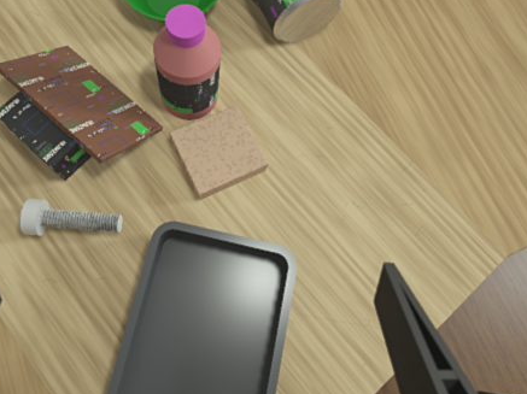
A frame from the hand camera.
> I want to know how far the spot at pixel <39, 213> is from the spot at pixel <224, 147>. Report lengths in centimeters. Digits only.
16.8
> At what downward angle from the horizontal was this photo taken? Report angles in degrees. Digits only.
73
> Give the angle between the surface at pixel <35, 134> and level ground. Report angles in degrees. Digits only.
0
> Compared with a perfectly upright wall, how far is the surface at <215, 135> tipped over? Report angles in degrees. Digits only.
90
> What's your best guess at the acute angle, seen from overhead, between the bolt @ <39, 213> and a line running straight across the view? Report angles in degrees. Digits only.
3
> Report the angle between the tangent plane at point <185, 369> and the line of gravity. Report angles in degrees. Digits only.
90
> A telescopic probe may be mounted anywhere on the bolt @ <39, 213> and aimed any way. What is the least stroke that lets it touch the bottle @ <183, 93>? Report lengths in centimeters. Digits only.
11.0
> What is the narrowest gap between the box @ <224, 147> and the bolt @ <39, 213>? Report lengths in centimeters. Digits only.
6.7
